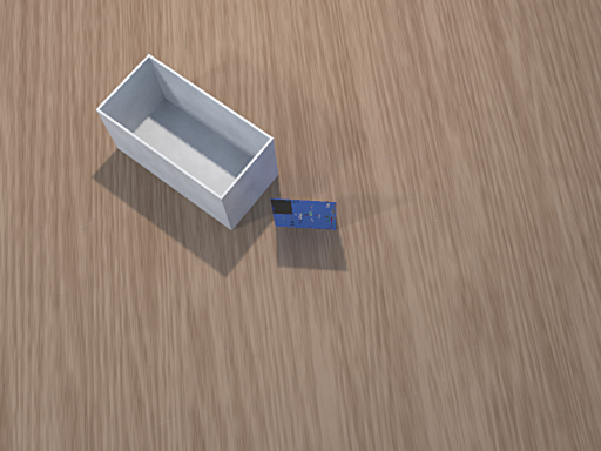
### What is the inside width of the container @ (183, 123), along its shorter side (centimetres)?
9.7

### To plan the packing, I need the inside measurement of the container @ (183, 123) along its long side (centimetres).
20.3

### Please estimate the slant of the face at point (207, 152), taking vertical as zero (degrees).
90

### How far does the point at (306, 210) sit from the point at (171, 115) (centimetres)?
26.7

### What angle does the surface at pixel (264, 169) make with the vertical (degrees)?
0

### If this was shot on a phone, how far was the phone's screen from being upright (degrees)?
69

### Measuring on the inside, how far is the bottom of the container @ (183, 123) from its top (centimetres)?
10.6

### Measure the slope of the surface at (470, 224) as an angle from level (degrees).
0

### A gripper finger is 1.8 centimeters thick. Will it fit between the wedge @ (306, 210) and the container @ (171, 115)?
yes

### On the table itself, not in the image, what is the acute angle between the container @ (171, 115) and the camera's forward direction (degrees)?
48

